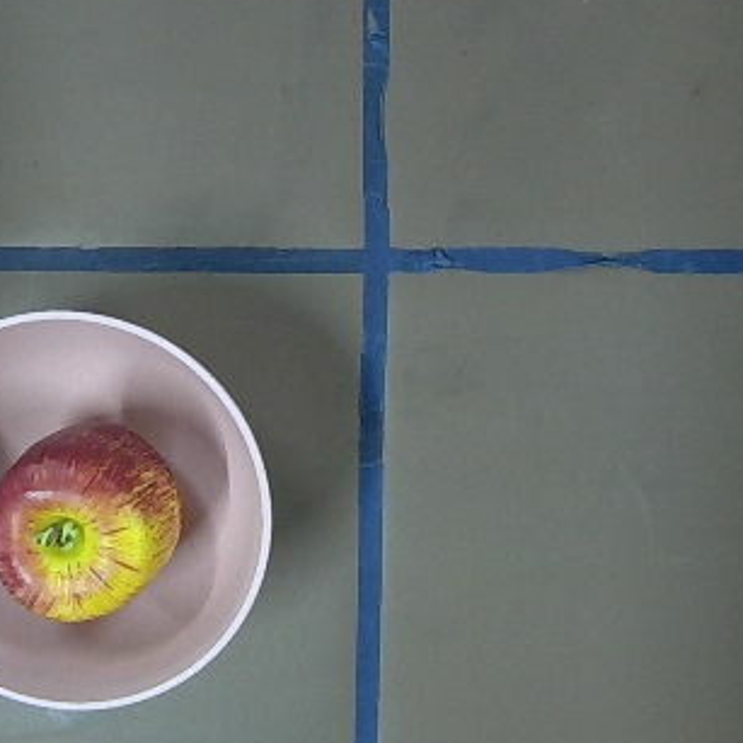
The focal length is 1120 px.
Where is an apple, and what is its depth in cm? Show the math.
Location: (85, 507)
Endpoints: (10, 593), (154, 449)
Size in pixels = sqrt((154 - 10)^2 + (593 - 449)^2) = 204 px
Actual size ≈ 7.4 cm
Distance from the camera = focal length * actual size / size in pixels = 1120 * 7.4 / 204 = 40.6 cm
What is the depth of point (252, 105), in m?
0.45
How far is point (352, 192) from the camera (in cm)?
45.0
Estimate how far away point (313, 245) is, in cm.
45.4
